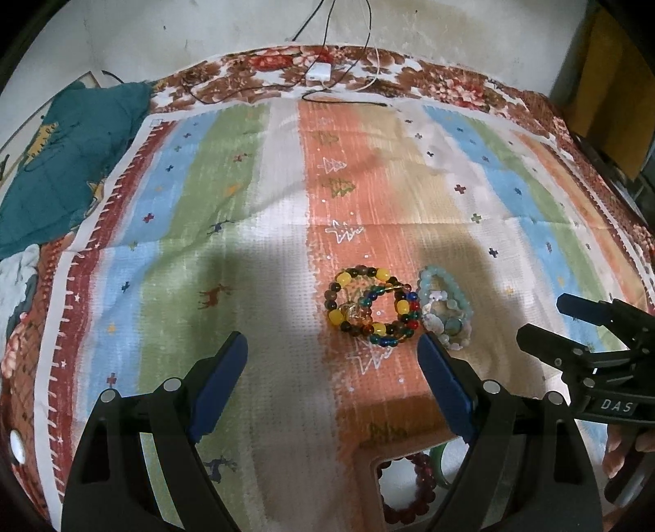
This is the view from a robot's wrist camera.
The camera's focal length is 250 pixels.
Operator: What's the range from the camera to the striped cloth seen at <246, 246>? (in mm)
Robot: 259
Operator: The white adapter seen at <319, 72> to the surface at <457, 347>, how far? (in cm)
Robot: 74.9
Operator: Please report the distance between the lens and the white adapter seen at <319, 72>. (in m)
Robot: 0.560
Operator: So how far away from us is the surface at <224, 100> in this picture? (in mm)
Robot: 482
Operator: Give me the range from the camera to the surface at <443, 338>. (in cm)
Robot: 21.7
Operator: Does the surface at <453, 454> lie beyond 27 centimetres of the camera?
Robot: No.
